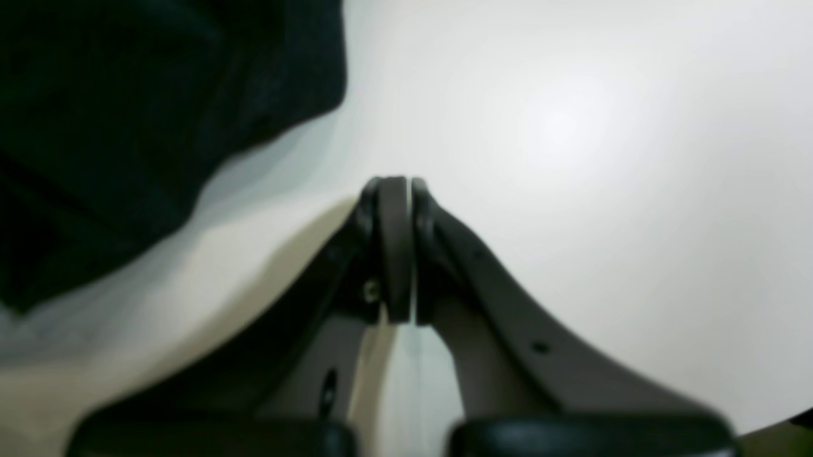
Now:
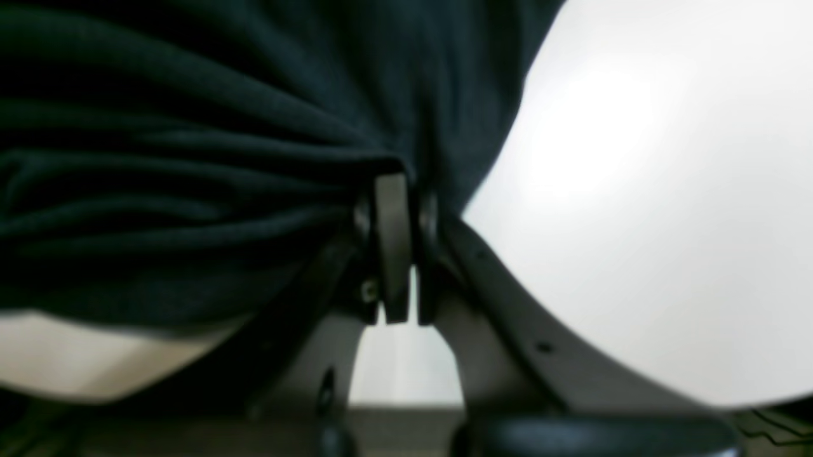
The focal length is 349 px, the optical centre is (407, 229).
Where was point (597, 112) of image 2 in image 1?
[565, 134]
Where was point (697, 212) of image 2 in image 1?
[688, 232]
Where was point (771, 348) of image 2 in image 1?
[784, 372]
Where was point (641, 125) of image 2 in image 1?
[616, 143]
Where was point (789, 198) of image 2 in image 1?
[791, 205]
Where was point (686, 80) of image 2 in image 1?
[663, 87]
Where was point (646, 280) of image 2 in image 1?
[637, 314]
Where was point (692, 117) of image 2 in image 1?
[673, 127]
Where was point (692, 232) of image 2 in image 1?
[684, 255]
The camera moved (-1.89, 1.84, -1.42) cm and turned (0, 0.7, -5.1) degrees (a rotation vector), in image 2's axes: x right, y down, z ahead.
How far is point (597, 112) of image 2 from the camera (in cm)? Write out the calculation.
Match in image 1: (565, 134)
Lens distortion: small
With the camera's turn undone = (565, 134) rotated by (0, -0.7, 5.1) degrees = (568, 149)
Disparity in y = 149 - 112 = 37 px
Pixels from centre = 149 - 229 = -80 px
Depth = (focal length * move down - pixels from centre * move ahead) / disparity = (349 * 1.84 - (-80) * (-1.42)) / 37 = (642.16 - 113.6) / 37 = 528.56 / 37 = 14.3 cm
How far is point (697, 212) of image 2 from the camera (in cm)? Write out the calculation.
Match in image 1: (688, 232)
Lens distortion: small
With the camera's turn undone = (688, 232) rotated by (0, -0.7, 5.1) degrees = (680, 257)
Disparity in y = 257 - 212 = 45 px
Pixels from centre = 257 - 229 = 28 px
Depth = (focal length * move down - pixels from centre * move ahead) / disparity = (349 * 1.84 - 28 * (-1.42)) / 45 = (642.16 - (-39.76)) / 45 = 681.92 / 45 = 15.2 cm
